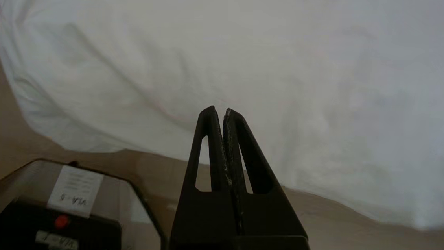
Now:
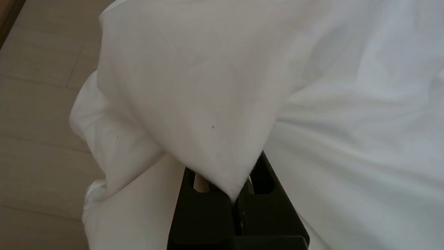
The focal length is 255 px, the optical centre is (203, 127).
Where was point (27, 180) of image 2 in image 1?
[4, 119]
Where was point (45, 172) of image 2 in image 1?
[19, 113]
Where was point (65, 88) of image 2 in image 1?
hidden
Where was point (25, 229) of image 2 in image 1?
[0, 158]
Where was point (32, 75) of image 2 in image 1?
hidden
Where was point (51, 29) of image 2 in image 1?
out of view
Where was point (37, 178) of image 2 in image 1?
[12, 118]
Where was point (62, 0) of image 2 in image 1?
out of view
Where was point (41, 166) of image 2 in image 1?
[17, 108]
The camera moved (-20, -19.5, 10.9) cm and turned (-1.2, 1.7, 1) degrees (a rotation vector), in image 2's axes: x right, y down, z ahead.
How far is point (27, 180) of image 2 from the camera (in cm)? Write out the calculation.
In image 1: (4, 119)
Lens distortion: small
With the camera's turn undone = (4, 119) rotated by (1.2, -1.7, -1) degrees = (-9, 117)
Parallax in y = 117 - 180 = -63 px
Pixels from centre = 117 - 127 = -10 px
Depth = (focal length · move down - pixels from centre · move ahead) / parallax = (255 · (-19.5) - (-10) · 10.9) / (-63) = (-4972.5 - (-109)) / (-63) = -4863.5 / (-63) = 77.2 cm
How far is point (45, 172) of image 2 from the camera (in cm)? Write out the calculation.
In image 1: (19, 113)
Lens distortion: small
With the camera's turn undone = (19, 113) rotated by (1.2, -1.7, -1) degrees = (7, 111)
Parallax in y = 111 - 172 = -61 px
Pixels from centre = 111 - 127 = -16 px
Depth = (focal length · move down - pixels from centre · move ahead) / parallax = (255 · (-19.5) - (-16) · 10.9) / (-61) = (-4972.5 - (-174.4)) / (-61) = -4798.1 / (-61) = 78.7 cm
